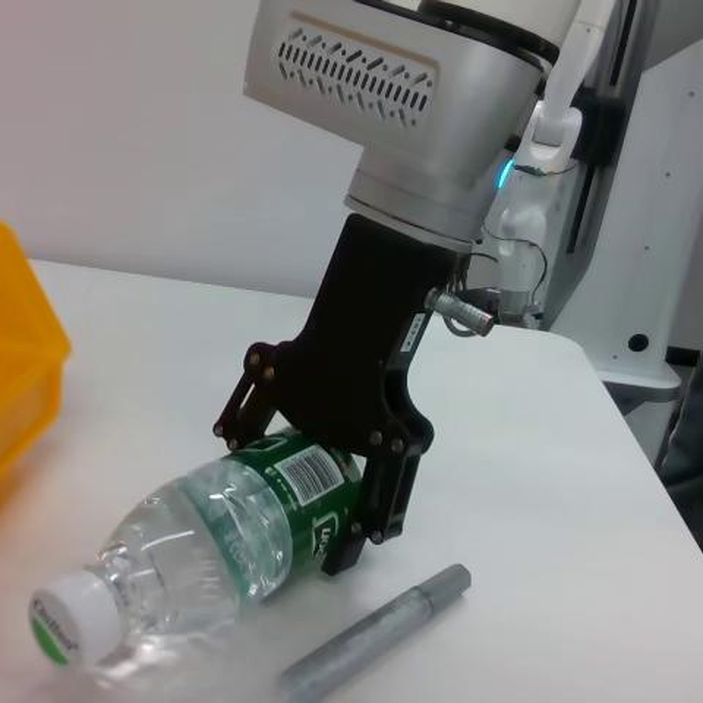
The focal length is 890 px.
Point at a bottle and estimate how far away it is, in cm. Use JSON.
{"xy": [217, 538], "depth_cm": 31.3}
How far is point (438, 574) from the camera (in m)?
0.40
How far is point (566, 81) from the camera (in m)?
1.75
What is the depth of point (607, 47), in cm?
185.3
